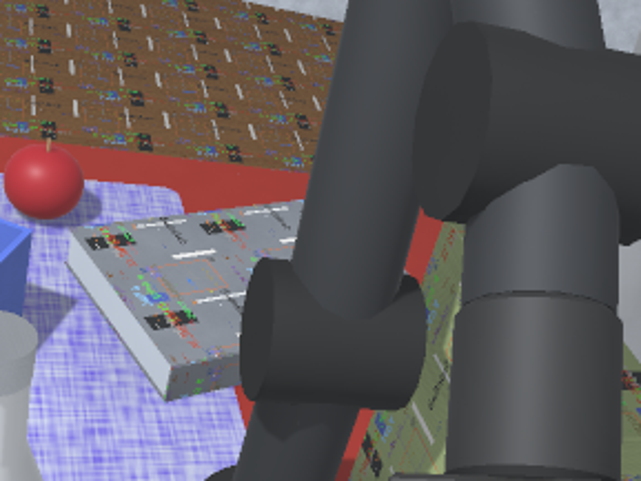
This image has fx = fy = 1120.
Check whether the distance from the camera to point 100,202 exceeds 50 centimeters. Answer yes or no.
yes
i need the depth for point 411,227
about 53.7 centimeters
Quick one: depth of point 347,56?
about 50.8 centimeters
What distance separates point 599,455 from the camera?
about 35.0 centimeters
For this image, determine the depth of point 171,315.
about 78.4 centimeters
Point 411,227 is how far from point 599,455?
about 20.7 centimeters
